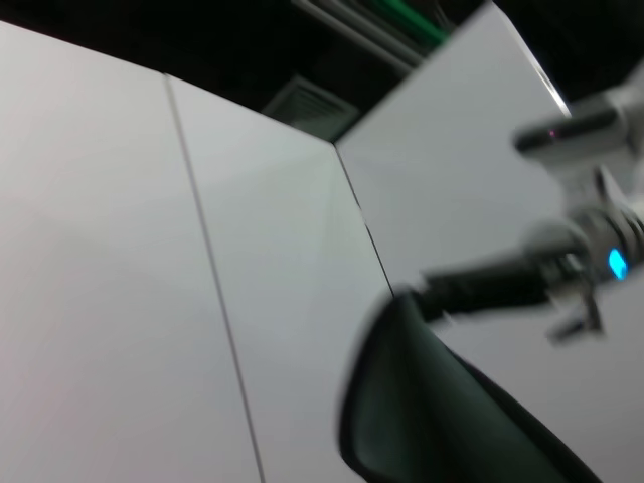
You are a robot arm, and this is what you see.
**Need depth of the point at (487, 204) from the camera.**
Estimated at 0.982 metres.

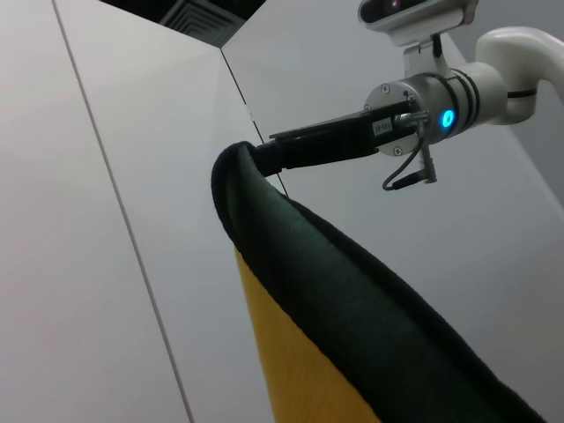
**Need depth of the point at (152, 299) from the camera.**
Estimated at 0.677 metres.

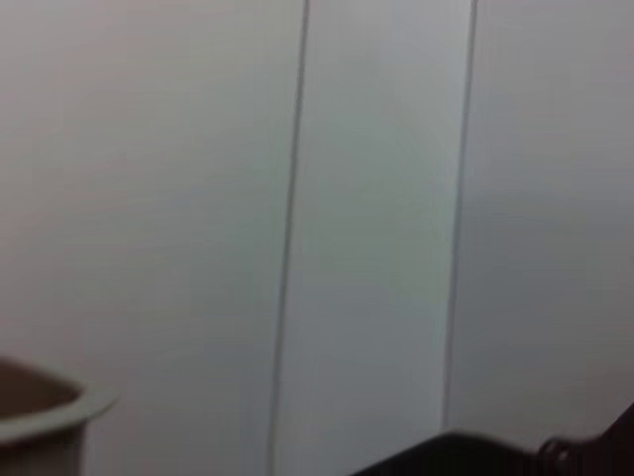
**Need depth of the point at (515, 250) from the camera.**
Estimated at 0.819 metres.

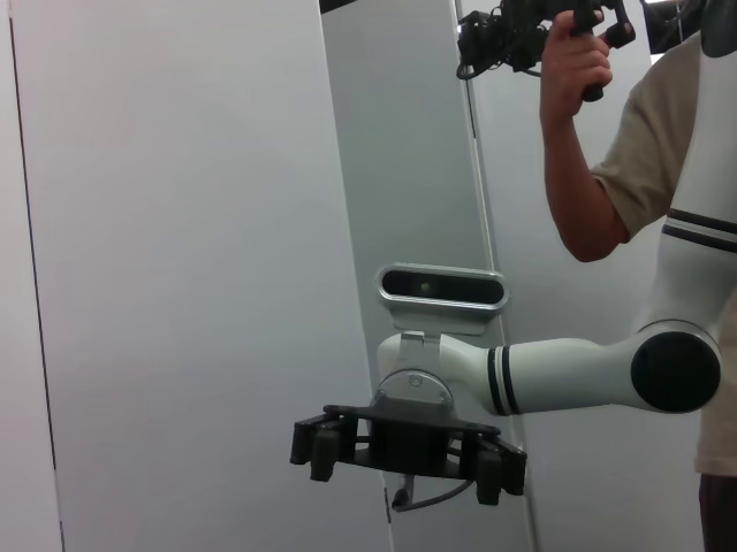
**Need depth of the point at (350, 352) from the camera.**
Estimated at 0.855 metres.

